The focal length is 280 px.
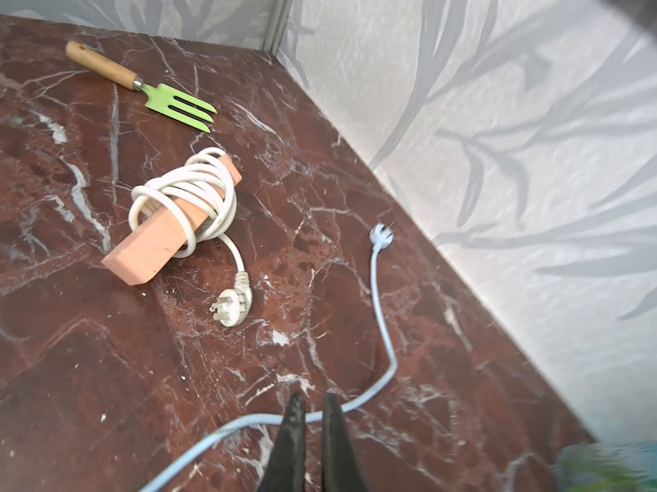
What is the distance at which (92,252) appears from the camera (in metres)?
0.255

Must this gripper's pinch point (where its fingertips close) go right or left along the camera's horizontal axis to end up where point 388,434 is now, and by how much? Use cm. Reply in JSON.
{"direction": "right", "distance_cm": 7.0}

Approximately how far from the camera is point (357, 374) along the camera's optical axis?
325 millimetres

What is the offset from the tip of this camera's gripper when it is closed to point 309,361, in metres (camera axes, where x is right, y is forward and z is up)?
(-0.017, 0.210, -0.069)

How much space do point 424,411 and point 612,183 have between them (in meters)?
0.388

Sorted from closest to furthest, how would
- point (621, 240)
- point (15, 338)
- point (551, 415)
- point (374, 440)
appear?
point (15, 338) → point (374, 440) → point (621, 240) → point (551, 415)

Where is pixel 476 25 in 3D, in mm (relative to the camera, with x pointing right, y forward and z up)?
(225, 443, 317)

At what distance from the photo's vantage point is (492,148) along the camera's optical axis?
1.571 ft

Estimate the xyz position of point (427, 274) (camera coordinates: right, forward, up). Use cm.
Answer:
(16.8, 48.9, -4.6)

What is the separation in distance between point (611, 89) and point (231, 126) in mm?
529

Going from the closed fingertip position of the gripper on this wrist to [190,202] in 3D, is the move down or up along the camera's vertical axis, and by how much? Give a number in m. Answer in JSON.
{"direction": "up", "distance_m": 0.090}

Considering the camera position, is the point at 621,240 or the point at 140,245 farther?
the point at 621,240

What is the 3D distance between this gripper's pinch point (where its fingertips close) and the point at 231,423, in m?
0.192

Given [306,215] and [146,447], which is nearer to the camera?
[146,447]

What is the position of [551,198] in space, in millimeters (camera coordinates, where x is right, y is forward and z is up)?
(343, 451, 69)

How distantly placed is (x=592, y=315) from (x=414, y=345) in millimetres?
308

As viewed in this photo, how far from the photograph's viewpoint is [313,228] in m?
0.418

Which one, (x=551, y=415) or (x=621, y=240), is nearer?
(x=621, y=240)

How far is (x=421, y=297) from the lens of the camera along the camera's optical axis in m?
0.450

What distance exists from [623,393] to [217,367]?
618mm

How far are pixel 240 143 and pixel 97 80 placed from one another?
0.204 m

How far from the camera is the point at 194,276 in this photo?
293 mm

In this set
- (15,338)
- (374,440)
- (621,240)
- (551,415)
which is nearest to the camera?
(15,338)

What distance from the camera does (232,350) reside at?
272 mm

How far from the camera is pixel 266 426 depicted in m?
0.252

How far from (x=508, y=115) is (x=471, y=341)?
33.7 cm

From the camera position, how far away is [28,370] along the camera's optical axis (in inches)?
7.60
